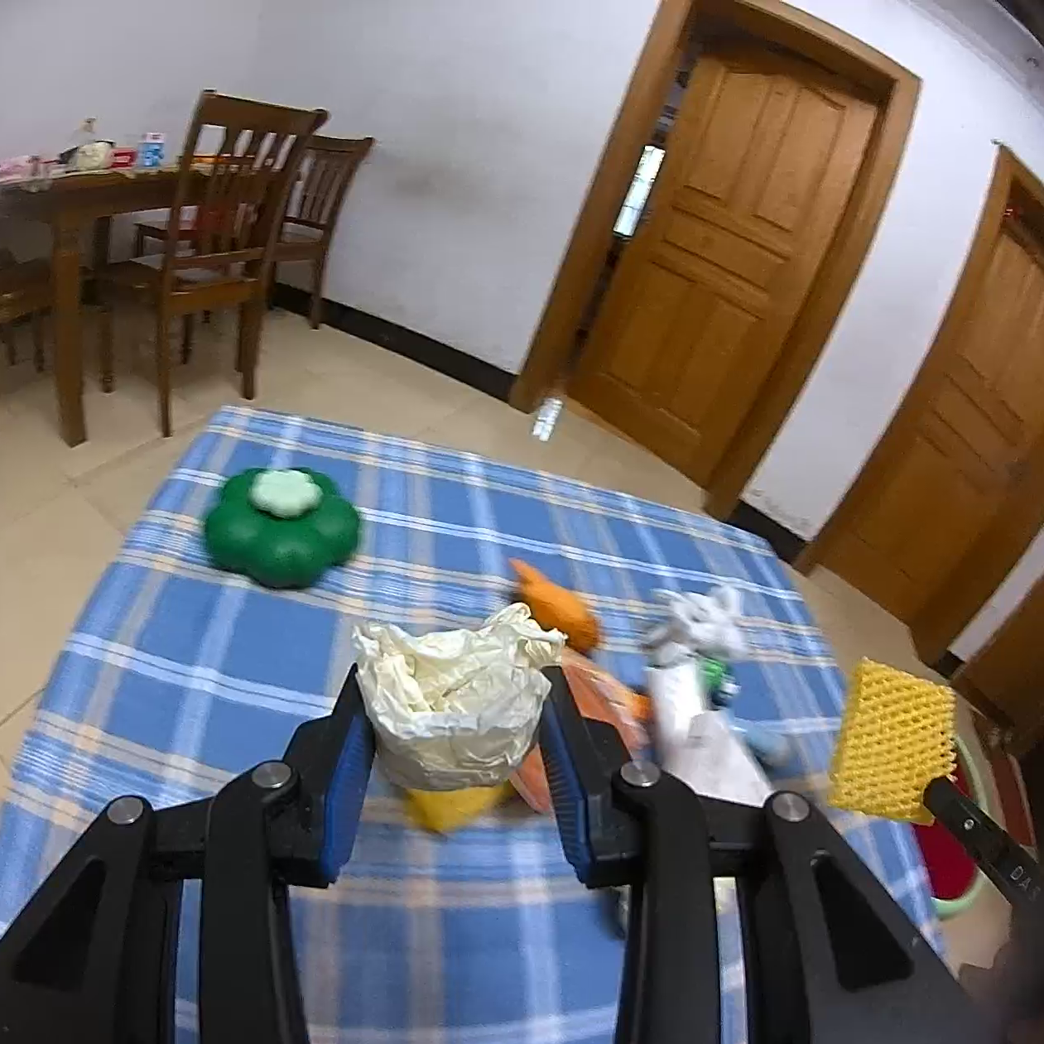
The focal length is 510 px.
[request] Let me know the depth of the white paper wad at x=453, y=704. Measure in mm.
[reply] 99 mm
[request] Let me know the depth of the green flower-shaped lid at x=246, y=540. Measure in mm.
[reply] 255 mm
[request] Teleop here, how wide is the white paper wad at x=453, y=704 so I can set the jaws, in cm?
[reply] 3.8 cm
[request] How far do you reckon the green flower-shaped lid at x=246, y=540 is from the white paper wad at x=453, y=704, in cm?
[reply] 19.7 cm
